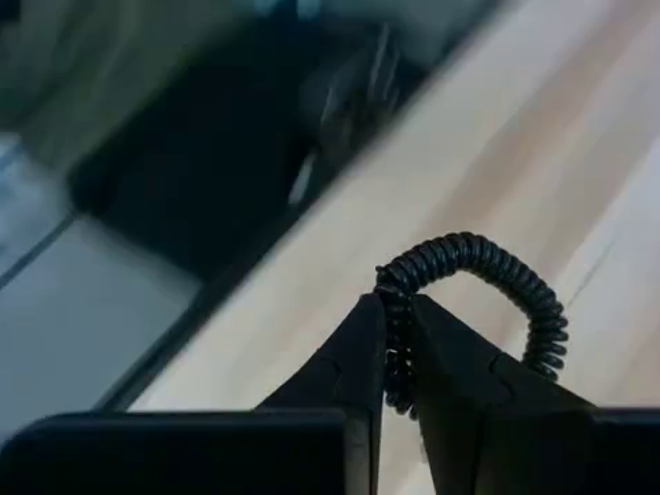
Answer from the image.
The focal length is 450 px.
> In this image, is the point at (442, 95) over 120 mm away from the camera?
yes
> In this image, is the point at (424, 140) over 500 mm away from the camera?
no
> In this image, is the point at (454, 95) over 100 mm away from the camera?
yes
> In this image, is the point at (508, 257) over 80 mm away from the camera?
yes
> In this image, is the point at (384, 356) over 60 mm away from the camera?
yes
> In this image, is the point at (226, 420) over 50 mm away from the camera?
no
